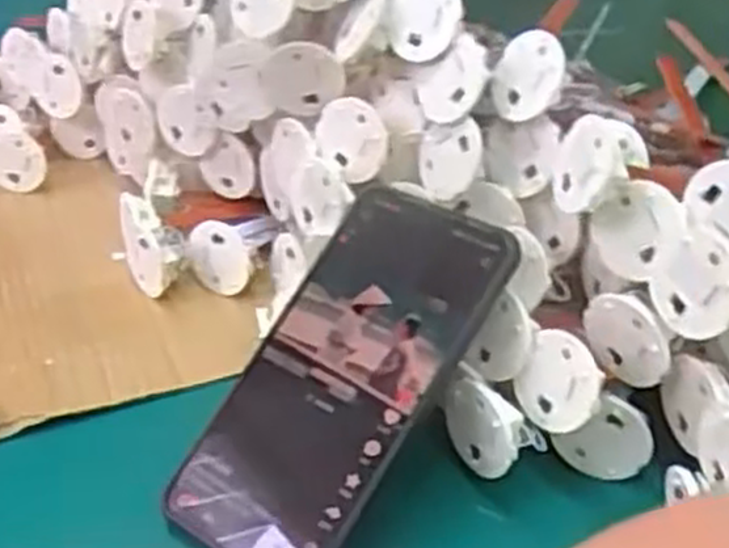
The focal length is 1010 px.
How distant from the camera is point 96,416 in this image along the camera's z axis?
0.45m

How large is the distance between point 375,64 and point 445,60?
45mm

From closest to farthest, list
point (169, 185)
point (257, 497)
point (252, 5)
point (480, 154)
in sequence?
point (257, 497), point (480, 154), point (252, 5), point (169, 185)

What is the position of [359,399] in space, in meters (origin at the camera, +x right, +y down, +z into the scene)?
(-0.002, 0.048, 0.391)

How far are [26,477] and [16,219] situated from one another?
0.632 feet

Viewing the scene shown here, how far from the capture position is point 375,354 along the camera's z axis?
39.6cm

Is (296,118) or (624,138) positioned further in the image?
(296,118)

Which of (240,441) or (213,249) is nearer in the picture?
(240,441)

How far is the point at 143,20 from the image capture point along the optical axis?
0.53 metres

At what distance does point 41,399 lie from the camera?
44.3 centimetres

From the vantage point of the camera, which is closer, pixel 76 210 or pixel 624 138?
pixel 624 138

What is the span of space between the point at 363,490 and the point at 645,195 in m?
0.15

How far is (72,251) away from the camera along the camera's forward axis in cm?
54.8

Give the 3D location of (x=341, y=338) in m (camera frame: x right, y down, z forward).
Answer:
(-0.009, 0.026, 0.405)

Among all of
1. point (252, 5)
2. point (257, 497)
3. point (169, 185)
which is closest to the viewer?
point (257, 497)

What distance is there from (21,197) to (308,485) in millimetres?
306

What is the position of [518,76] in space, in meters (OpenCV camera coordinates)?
(0.065, -0.084, 0.433)

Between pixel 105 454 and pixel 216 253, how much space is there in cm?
11.3

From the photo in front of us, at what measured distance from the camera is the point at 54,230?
0.57 m

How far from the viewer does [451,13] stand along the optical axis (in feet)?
1.42

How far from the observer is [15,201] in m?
0.59

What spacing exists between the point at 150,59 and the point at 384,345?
0.763ft

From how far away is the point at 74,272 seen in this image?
0.53m
